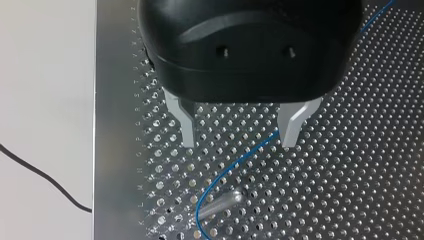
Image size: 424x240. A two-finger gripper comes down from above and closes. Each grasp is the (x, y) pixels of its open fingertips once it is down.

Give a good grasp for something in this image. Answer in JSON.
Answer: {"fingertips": [[240, 149], [250, 162]]}

